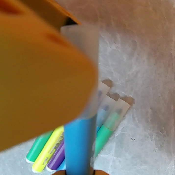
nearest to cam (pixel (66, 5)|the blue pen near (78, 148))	the blue pen near (78, 148)
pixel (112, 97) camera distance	0.196 meters
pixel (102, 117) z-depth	0.182 meters
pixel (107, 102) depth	0.191 meters
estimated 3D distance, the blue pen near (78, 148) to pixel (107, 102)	0.127 meters
